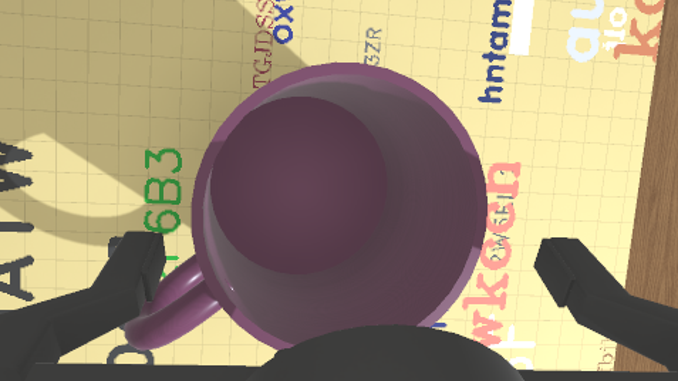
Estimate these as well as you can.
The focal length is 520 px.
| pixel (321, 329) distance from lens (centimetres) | 15.8 |
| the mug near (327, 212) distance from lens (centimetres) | 22.0 |
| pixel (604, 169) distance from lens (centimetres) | 25.0 |
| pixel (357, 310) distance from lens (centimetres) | 17.1 |
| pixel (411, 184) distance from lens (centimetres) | 19.6 |
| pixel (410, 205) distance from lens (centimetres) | 19.7 |
